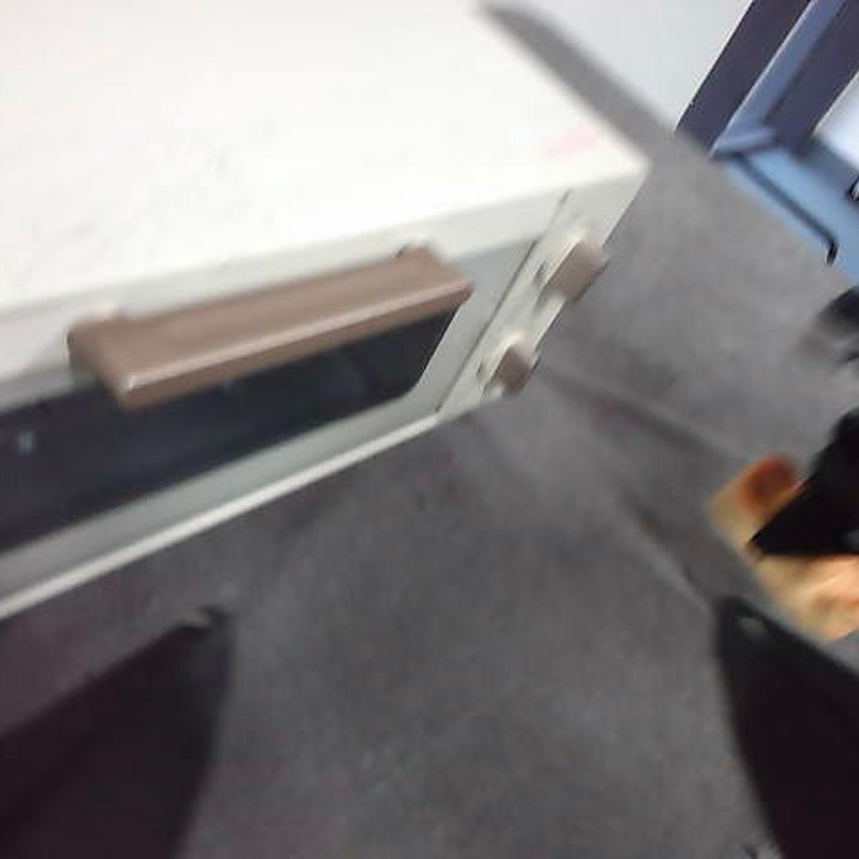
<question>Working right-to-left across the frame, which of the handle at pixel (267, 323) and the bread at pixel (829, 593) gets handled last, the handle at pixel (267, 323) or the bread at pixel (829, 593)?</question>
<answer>The handle.</answer>
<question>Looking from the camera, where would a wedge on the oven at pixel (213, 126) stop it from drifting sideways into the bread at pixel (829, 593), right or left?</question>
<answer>Right.</answer>
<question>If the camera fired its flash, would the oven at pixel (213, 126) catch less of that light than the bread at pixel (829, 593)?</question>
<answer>No.</answer>
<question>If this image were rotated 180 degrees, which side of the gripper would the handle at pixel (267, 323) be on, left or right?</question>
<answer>Right.</answer>
